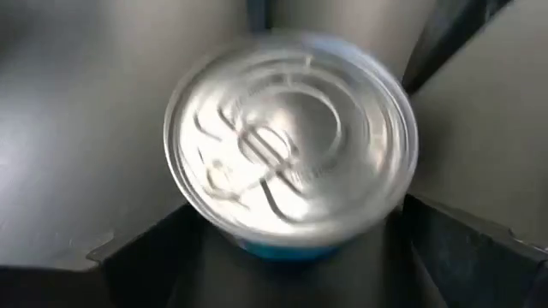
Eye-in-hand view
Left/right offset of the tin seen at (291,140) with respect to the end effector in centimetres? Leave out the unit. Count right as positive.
-0.5

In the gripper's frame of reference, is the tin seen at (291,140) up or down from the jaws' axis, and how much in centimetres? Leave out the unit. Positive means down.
-3.0

